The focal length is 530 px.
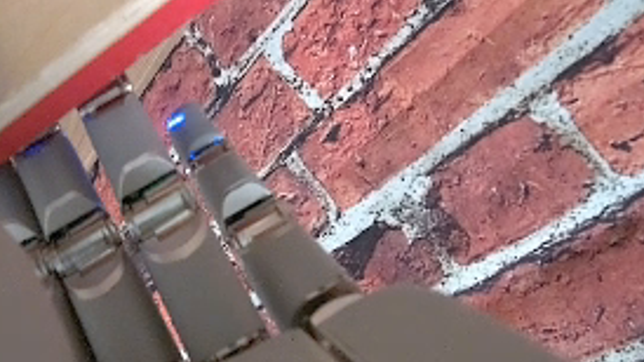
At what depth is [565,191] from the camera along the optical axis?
1.230 feet

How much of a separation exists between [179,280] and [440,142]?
1.006ft

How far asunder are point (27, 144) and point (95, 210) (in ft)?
0.07

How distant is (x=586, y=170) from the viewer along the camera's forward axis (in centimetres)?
37.0

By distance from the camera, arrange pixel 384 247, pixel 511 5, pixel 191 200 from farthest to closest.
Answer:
pixel 384 247 > pixel 511 5 > pixel 191 200

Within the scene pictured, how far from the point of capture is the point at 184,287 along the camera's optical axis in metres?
0.11

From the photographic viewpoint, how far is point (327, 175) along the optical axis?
16.95 inches

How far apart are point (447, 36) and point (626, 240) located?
14.7cm

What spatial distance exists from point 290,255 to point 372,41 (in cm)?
29.9

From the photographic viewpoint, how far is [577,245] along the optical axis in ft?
1.25

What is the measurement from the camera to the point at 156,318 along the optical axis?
11.0cm

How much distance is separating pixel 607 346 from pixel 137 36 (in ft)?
1.16

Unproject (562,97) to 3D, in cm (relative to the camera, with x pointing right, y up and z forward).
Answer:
(12.5, 4.0, 36.7)

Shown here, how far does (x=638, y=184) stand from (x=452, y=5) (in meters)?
0.14

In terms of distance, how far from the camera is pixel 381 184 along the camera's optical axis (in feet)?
1.37

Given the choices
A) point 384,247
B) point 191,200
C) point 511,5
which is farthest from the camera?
point 384,247

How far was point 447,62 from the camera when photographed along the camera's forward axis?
38.8 cm

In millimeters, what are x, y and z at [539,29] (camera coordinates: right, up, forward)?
(111, 76, 366)

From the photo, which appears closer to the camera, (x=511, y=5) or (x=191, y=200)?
(x=191, y=200)

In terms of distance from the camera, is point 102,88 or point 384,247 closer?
point 102,88

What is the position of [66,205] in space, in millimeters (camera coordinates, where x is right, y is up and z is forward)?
(-59, -5, 113)

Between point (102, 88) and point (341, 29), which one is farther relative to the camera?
point (341, 29)

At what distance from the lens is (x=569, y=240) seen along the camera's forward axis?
381 millimetres
